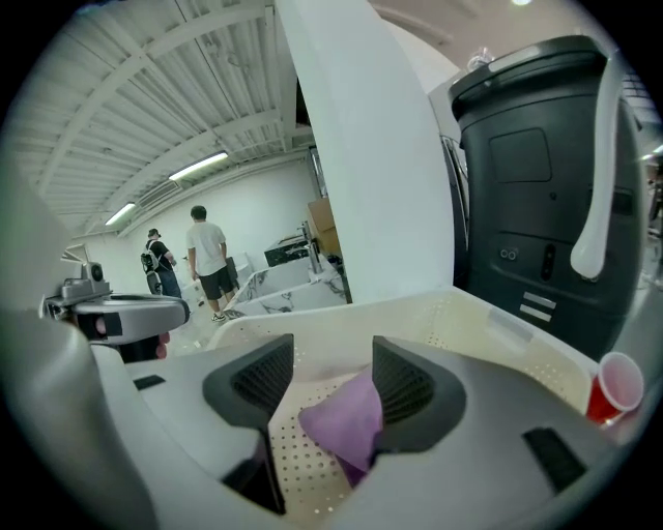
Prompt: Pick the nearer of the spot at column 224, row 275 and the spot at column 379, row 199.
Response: spot at column 379, row 199

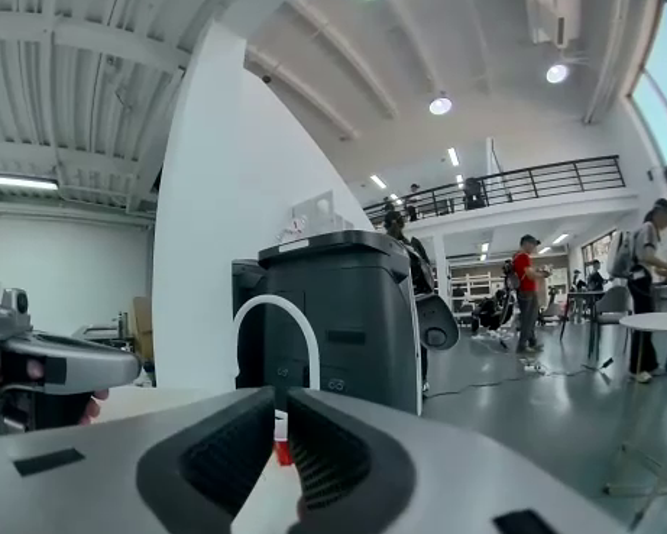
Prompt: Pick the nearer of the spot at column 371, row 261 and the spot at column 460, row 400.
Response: spot at column 371, row 261

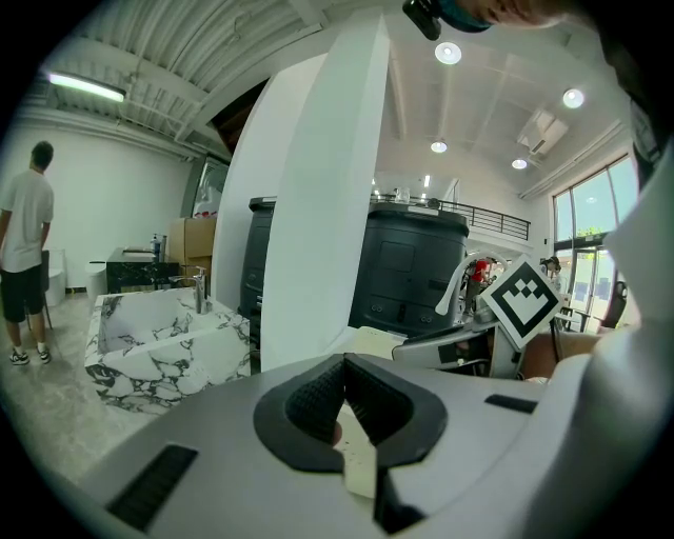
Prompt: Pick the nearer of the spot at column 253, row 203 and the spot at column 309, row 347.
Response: spot at column 309, row 347

